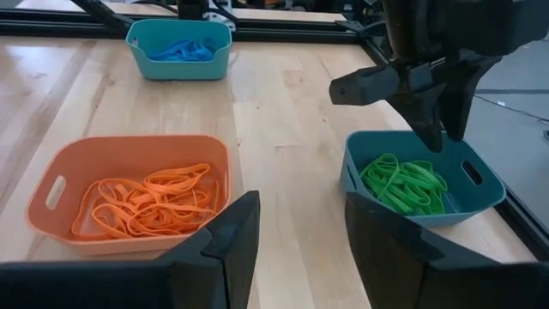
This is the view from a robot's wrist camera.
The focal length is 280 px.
Aiming the tool tip at the turquoise basket seen at (x=181, y=67) without moving forward requires 157 millimetres to the left and 33 millimetres up.
Measured sideways from the fingers, the position of the orange basket seen at (x=51, y=172) is 202 millimetres to the left.
The along-axis distance from the fingertips to the orange basket seen at (x=51, y=172) works out to 119 millimetres.
